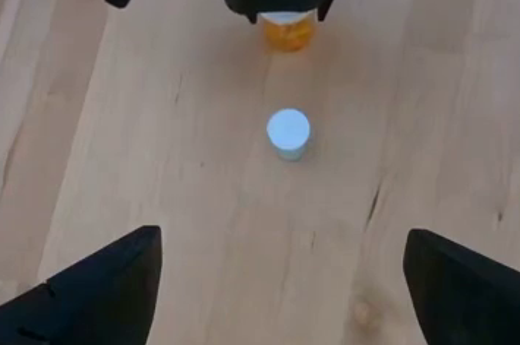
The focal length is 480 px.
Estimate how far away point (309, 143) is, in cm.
35.9
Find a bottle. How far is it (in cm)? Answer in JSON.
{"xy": [293, 25], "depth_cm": 32.3}
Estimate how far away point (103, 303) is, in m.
0.074
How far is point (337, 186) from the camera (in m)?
0.352
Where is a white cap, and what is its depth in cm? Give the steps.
Pixel: (287, 127)
Endpoints: (268, 134), (309, 134)
Size in the image = 309 - 268 = 41 px
True size: about 2.6 cm
Distance from the camera = focal length * true size / size in the image = 480 * 2.6 / 41 = 30.4 cm
